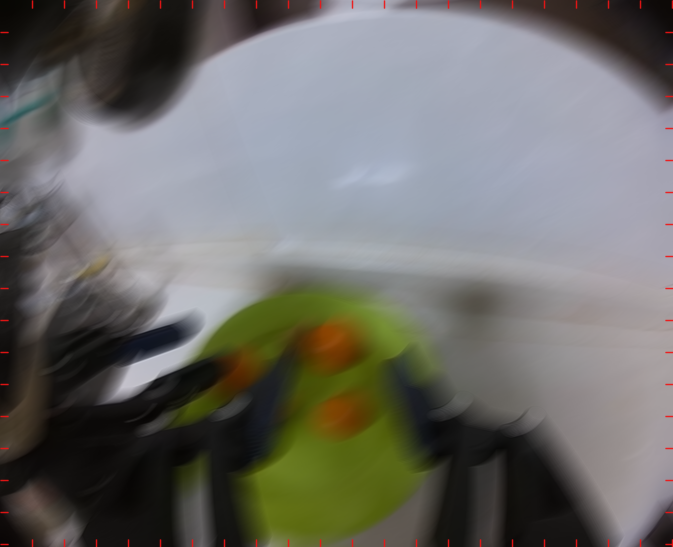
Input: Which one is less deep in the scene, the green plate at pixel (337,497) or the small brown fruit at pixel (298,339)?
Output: The green plate.
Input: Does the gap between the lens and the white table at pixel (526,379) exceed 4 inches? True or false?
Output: True.
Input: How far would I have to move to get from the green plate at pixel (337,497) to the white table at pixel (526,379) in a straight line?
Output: 6.9 inches.
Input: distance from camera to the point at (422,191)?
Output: 7.0 inches.
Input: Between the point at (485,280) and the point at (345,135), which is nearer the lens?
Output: The point at (345,135).
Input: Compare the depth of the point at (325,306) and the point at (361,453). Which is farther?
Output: The point at (325,306).
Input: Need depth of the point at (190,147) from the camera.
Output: 7.5 inches.
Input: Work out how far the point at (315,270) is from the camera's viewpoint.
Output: 10.1 inches.
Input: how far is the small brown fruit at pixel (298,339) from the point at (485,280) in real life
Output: 6.8 inches.
